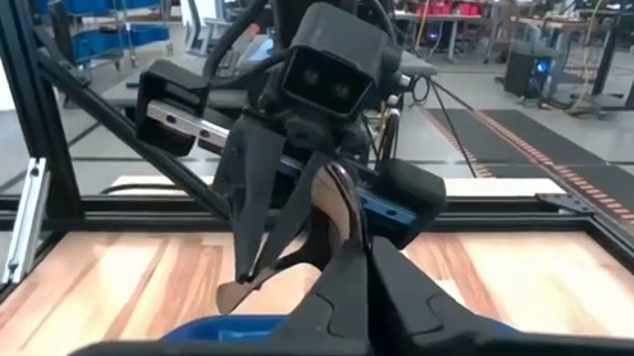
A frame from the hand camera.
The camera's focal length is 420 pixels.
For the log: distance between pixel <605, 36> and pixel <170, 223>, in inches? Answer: 206in
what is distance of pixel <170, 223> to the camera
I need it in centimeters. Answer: 57cm
